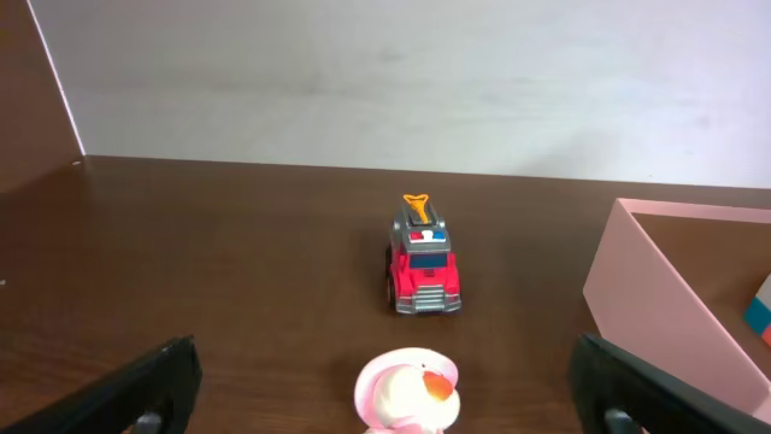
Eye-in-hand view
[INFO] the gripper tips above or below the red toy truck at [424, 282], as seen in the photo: below
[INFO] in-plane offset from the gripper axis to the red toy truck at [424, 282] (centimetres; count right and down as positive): (3.3, 12.4)
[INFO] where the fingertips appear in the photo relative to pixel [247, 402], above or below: above
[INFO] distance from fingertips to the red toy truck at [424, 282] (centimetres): 24.2
